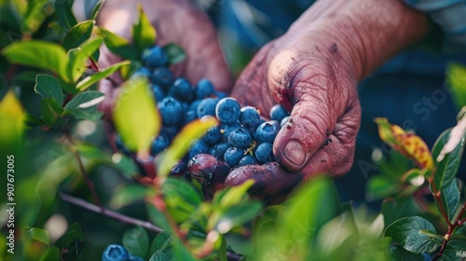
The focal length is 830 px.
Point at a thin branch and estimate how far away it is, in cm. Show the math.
Location: (110, 213)
Endpoints: (59, 194), (162, 231)
Apparent span = sqrt((162 - 59)**2 + (231 - 194)**2) = 109 px
True span ~ 6.6 cm
Distance = focal length * true span / apparent span = 830 * 6.6 / 109 = 50.3 cm
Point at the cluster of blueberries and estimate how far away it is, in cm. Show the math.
Location: (201, 103)
Endpoints: (132, 75), (272, 154)
Apparent span = sqrt((272 - 132)**2 + (154 - 75)**2) = 161 px
True span ~ 9.1 cm
Distance = focal length * true span / apparent span = 830 * 9.1 / 161 = 46.9 cm
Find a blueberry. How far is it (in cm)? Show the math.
Location: (171, 111)
Endpoints: (166, 97), (174, 125)
Apparent span = sqrt((174 - 166)**2 + (125 - 97)**2) = 29 px
True span ~ 1.8 cm
Distance = focal length * true span / apparent span = 830 * 1.8 / 29 = 51.5 cm
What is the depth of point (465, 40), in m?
0.62
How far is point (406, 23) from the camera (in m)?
0.61
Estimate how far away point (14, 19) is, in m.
0.50
